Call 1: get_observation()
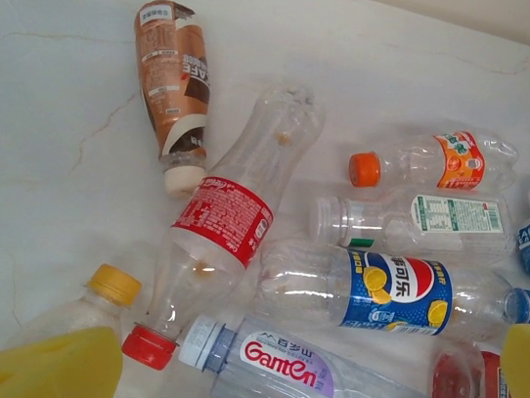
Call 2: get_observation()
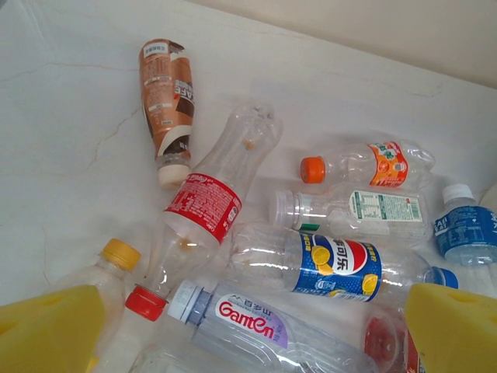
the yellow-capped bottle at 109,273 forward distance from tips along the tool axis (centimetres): 12
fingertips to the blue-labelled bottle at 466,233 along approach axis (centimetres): 20
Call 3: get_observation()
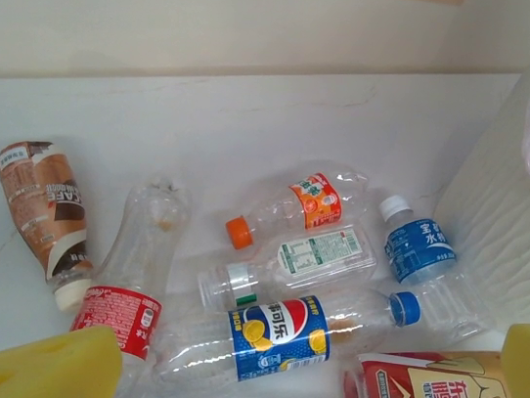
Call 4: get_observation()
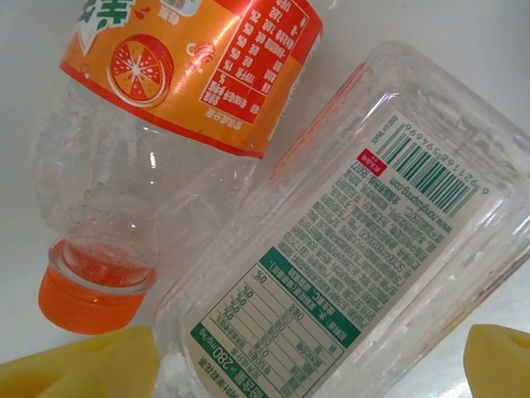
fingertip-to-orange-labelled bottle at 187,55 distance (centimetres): 7
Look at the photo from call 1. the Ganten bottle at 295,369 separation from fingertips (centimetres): 16
